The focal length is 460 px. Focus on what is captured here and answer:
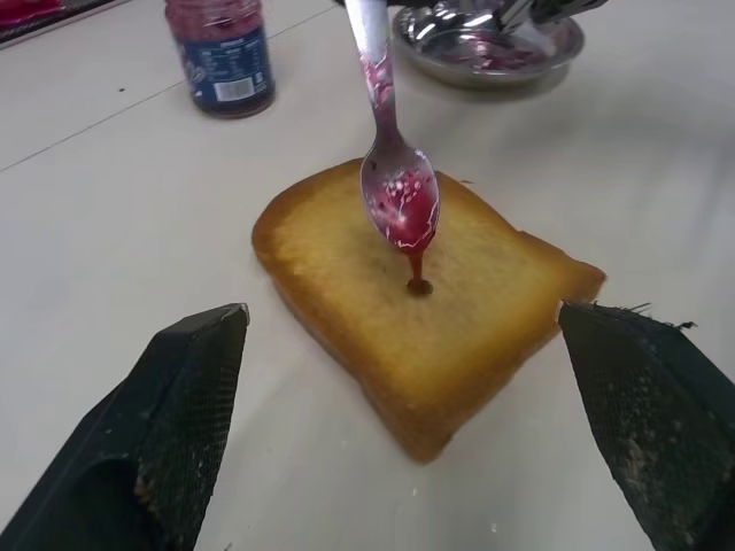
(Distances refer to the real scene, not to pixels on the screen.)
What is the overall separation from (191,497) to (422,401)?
0.101 m

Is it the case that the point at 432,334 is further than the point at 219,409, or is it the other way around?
the point at 432,334

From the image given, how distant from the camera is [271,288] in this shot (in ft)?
0.707

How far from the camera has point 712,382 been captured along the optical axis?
6.3cm

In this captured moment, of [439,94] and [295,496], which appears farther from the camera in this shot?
[439,94]

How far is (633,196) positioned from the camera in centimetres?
25.3

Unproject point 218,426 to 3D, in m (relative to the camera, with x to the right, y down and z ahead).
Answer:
(-0.027, 0.026, 0.081)

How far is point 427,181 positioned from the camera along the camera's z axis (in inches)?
6.32

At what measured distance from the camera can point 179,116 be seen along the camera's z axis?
309 millimetres

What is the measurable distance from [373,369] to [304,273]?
53mm

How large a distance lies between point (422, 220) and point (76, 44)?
390mm

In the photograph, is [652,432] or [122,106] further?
[122,106]

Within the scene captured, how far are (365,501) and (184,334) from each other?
0.110m

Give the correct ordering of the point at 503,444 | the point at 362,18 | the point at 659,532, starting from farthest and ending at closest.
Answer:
1. the point at 503,444
2. the point at 362,18
3. the point at 659,532

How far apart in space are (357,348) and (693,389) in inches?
4.69

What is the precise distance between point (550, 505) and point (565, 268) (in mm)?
94

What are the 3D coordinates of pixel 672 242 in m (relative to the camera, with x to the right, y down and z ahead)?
(0.155, -0.018, 0.232)

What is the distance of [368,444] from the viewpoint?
170 mm

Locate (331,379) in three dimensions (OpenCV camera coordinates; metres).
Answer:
(-0.015, 0.041, 0.186)

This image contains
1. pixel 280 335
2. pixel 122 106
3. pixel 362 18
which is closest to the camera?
pixel 362 18

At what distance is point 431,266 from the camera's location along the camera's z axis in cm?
19.5

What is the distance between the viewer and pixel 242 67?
0.921 ft

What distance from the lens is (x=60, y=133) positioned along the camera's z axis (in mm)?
298
